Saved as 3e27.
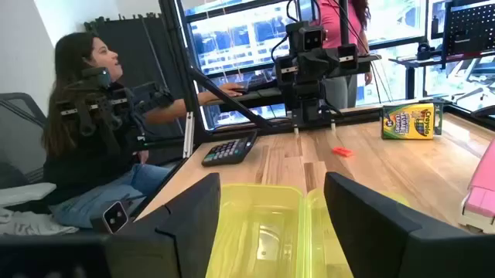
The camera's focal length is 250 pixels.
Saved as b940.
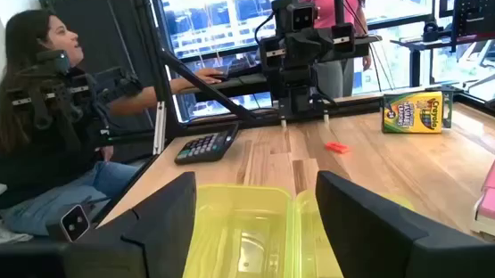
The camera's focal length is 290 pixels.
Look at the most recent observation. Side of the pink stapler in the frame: right.
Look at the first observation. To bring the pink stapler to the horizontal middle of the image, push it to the left.
